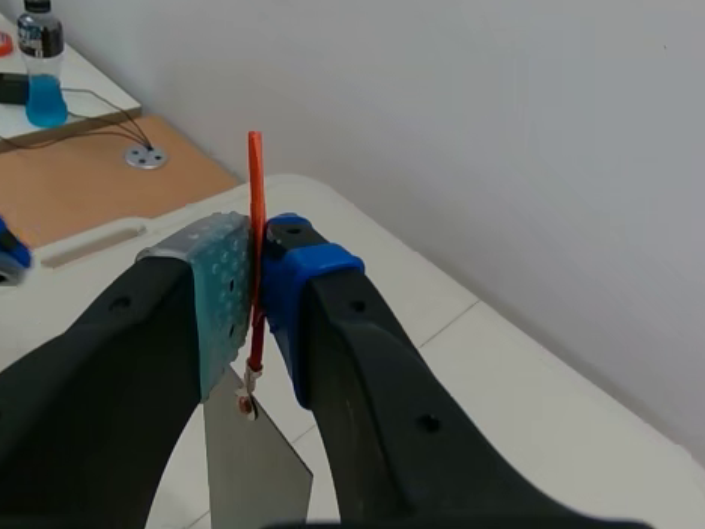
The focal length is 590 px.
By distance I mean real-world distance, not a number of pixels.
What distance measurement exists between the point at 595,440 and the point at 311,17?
0.61 metres

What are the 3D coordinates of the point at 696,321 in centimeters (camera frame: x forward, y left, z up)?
(63.0, -35.3, -5.8)

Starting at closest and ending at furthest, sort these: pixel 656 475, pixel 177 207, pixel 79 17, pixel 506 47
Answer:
pixel 656 475, pixel 506 47, pixel 177 207, pixel 79 17

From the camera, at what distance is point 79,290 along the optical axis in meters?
0.50

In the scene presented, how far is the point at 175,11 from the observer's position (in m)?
0.96

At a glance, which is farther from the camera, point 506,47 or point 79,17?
point 79,17

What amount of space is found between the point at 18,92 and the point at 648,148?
99.8cm

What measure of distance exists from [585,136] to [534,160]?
0.211 feet

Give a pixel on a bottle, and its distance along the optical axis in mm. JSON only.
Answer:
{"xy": [42, 58], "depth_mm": 914}

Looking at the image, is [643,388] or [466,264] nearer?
[643,388]

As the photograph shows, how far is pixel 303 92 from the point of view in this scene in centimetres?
84.7

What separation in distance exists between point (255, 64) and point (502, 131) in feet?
1.36

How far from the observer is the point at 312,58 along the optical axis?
2.651 ft

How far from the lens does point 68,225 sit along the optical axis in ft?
2.80

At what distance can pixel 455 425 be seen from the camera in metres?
0.07

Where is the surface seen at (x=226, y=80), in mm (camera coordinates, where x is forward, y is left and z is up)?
(945, 208, 303)

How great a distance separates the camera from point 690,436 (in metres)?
0.69

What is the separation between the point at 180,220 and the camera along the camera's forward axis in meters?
0.59
